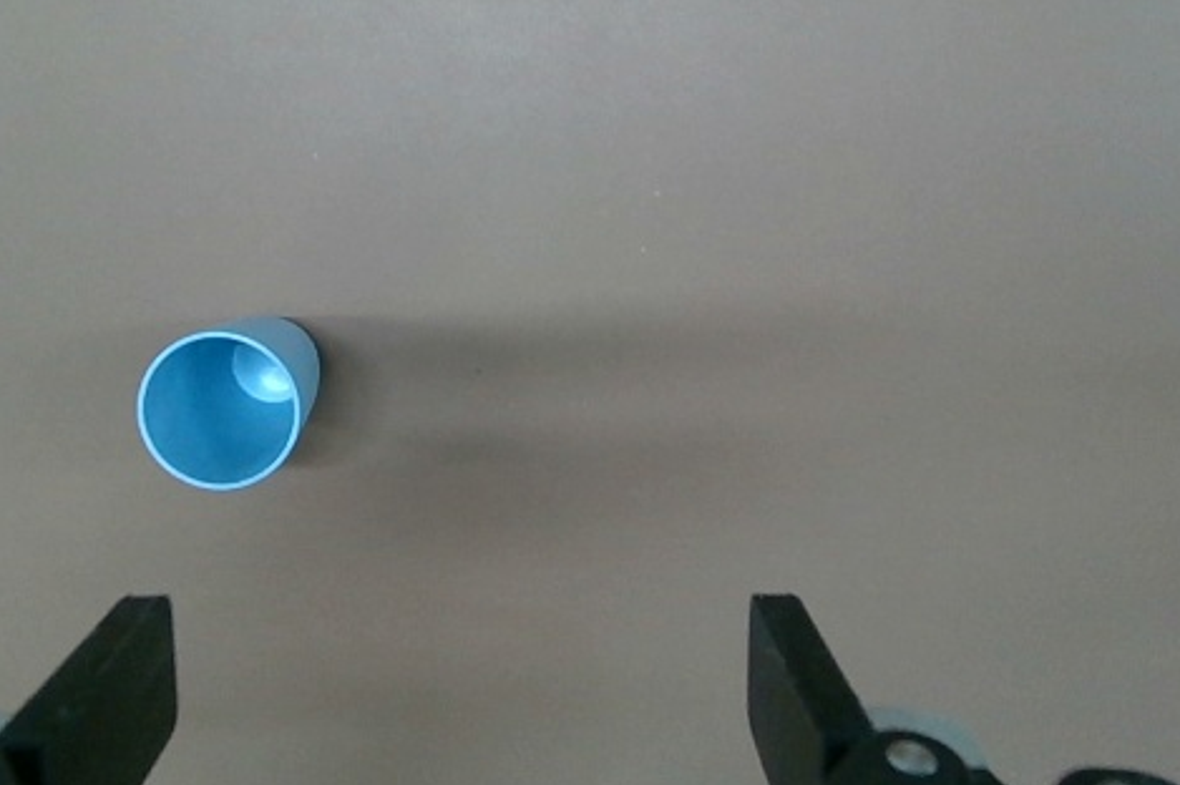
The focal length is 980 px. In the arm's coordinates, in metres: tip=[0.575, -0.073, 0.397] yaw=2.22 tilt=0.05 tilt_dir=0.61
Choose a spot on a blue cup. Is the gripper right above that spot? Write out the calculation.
Blue cup: pixel (225, 398)
Where the gripper would land: (510, 258)
Error right in the image ≈ -0.164 m
Error up in the image ≈ -0.076 m
Image right, in the arm's axes = (cos(yaw), sin(yaw)) = (cos(2.22), sin(2.22)) = (-0.605, 0.797)
Image up, in the arm's axes = (-sin(yaw), cos(yaw)) = (-0.797, -0.605)
Move = error right · image right + error up · image up = -0.164 · (-0.605, 0.797) + (-0.076) · (-0.797, -0.605) = (0.160, -0.085) m
New position = tip + move = (0.575, -0.073) + (0.160, -0.085) = (0.735, -0.158) m
Distance to move = √(0.160² + (-0.085)²) = 0.181 m
Lined up (within 0.02 m)? 0.181 ≥ 0.02, so no
